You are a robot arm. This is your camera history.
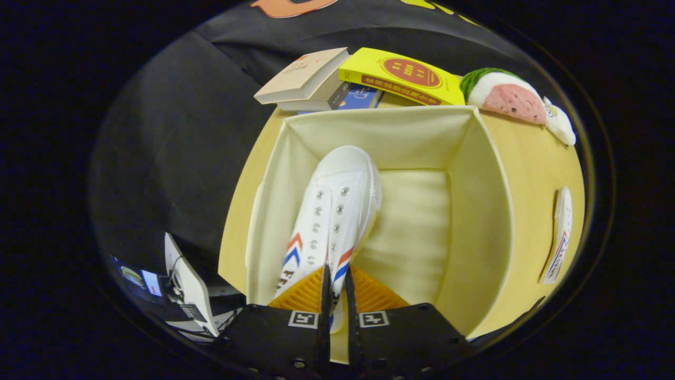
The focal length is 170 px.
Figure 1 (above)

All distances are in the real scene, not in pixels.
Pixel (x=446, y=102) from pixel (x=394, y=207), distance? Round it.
They're about 10 in apart.
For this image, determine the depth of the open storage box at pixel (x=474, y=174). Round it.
The depth is 5 in.
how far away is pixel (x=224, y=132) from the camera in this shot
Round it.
About 23 in.
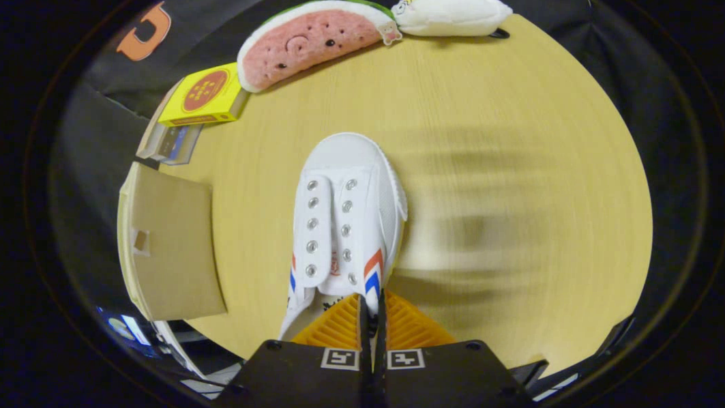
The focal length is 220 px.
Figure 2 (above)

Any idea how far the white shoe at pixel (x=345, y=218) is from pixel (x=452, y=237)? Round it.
Roughly 4 in in a straight line.
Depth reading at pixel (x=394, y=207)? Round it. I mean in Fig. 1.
Close to 10 in.
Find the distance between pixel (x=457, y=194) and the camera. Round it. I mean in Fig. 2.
Close to 8 in.
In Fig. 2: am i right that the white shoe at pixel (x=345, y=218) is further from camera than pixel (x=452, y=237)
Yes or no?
No.
